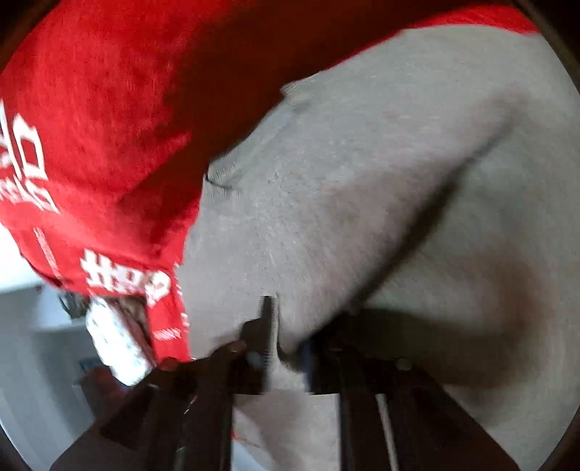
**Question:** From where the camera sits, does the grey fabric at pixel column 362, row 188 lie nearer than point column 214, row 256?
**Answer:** Yes

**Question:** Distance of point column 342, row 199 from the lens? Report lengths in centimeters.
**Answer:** 12.5 centimeters

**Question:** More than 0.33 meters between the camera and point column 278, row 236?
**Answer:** No

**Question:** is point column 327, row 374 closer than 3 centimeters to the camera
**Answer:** No

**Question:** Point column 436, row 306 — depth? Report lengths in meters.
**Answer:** 0.083 meters

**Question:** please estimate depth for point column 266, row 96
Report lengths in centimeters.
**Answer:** 15.2 centimeters

